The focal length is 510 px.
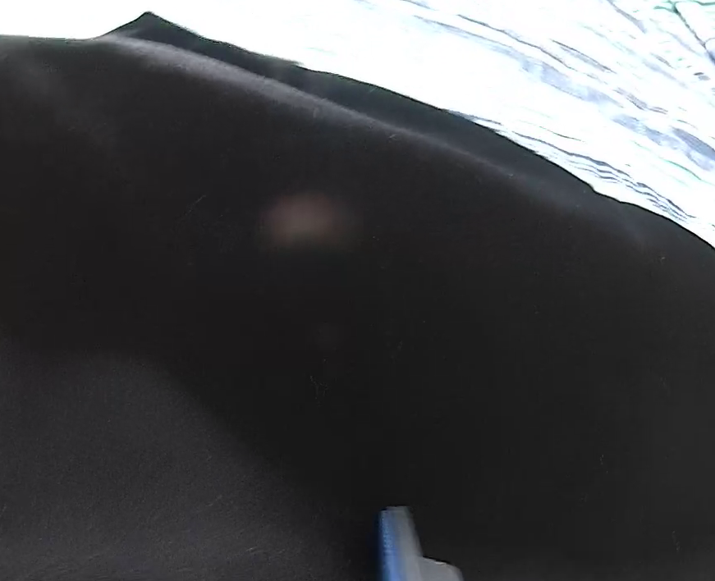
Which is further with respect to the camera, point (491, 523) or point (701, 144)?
point (701, 144)

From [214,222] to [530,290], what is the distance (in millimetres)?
98

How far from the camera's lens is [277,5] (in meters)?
0.29

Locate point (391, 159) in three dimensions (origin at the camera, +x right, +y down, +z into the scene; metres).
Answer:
(0.010, -0.041, 0.152)

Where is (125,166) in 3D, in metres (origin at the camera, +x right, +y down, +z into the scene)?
(-0.064, -0.037, 0.128)

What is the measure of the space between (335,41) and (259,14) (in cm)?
5.1

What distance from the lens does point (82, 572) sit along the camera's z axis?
7.5 centimetres

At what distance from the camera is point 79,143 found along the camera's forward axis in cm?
12.5

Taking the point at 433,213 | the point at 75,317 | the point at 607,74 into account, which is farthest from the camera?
the point at 607,74

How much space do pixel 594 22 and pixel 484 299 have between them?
2.007 ft

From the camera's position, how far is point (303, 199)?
0.459 feet

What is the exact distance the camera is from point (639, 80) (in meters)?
0.46

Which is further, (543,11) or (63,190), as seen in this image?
(543,11)

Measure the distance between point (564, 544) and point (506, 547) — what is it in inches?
0.92

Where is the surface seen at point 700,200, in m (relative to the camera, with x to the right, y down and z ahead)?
(0.267, -0.085, 0.326)

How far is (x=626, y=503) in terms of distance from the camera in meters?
0.15

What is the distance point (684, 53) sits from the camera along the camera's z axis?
2.272 ft

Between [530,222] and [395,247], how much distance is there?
0.05 m

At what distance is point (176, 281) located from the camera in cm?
12.4

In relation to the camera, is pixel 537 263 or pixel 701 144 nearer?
pixel 537 263

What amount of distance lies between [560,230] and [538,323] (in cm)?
3.6

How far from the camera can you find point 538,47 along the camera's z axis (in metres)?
0.39

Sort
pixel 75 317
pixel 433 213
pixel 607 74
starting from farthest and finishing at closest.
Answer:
pixel 607 74 → pixel 433 213 → pixel 75 317
